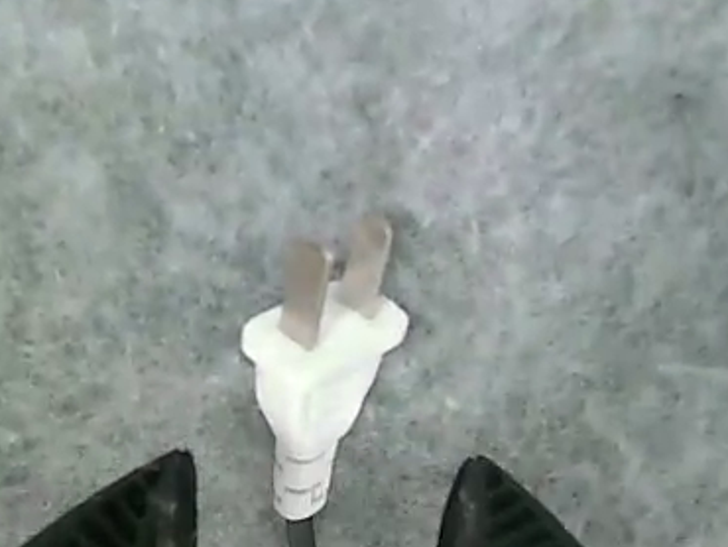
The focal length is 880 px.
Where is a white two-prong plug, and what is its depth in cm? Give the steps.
Location: (317, 349)
Edge pixels: (244, 325), (371, 385)
Span in pixels = sqrt((371 - 244)**2 + (385 - 325)**2) = 140 px
Physical span ~ 2.3 cm
Depth = focal length * physical span / span in pixels = 880 * 2.3 / 140 = 14.5 cm
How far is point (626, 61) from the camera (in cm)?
12.4
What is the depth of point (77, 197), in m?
0.130
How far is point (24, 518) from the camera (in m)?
0.154
